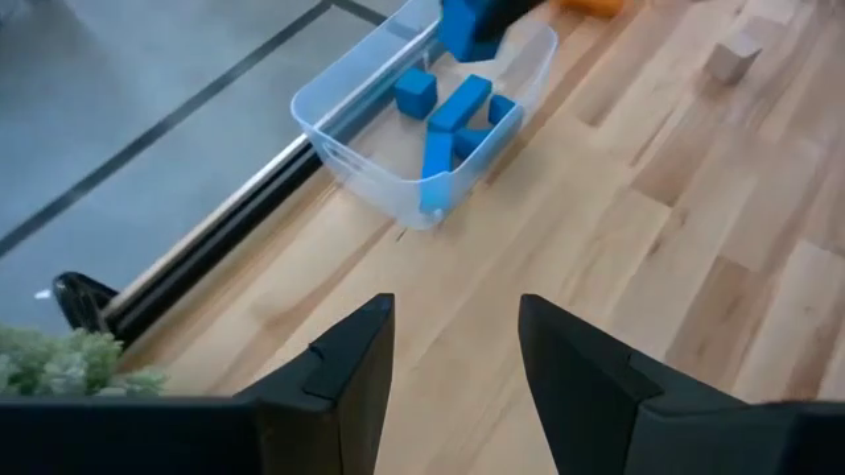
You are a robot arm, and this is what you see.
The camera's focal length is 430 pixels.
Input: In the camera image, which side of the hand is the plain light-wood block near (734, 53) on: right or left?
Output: Right.
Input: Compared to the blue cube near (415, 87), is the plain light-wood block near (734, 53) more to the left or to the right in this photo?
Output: Right.
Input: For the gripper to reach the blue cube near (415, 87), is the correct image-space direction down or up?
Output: Up.
